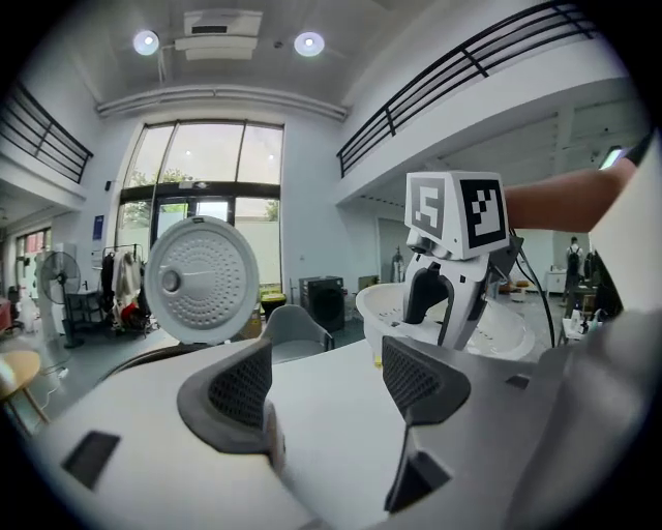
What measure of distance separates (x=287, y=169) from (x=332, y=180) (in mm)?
1230

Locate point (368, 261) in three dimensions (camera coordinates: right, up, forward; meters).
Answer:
(1.103, 0.056, 4.432)

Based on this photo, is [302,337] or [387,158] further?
[387,158]

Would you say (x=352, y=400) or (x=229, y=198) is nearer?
(x=352, y=400)

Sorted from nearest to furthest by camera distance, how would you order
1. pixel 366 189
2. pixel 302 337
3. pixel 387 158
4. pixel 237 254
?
pixel 237 254 → pixel 302 337 → pixel 387 158 → pixel 366 189

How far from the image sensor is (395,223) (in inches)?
196.81

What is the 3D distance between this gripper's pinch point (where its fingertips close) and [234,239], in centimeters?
36.3

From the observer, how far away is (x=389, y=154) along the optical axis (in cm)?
219.2

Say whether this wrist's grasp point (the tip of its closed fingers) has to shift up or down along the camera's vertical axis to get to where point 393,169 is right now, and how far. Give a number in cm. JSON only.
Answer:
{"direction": "up", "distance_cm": 154.7}

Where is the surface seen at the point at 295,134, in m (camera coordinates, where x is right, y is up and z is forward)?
(-0.944, 3.520, 3.541)

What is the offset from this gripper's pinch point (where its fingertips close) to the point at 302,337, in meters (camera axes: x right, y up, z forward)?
(-0.253, -0.612, 1.208)

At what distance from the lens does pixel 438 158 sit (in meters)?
2.199

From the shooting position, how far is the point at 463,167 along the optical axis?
2254mm

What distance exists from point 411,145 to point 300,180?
8.615ft

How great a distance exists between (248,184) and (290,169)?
3.498 ft

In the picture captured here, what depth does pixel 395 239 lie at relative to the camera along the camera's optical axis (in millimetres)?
4986

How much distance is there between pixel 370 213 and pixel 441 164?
95.18 inches

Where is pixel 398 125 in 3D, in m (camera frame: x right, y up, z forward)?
(1.215, 2.440, 2.140)

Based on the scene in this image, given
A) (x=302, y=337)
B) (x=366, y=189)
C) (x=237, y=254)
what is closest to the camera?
(x=237, y=254)

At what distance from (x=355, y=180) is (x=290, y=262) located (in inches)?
88.96

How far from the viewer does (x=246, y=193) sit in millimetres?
3252

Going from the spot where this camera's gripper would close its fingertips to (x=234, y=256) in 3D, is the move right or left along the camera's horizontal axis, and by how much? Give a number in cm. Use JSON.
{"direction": "left", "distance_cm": 24.6}

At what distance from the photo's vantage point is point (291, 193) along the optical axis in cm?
349.7

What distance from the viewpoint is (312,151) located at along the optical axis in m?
3.744

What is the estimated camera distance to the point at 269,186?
3480 mm

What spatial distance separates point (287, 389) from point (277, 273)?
332.2 centimetres
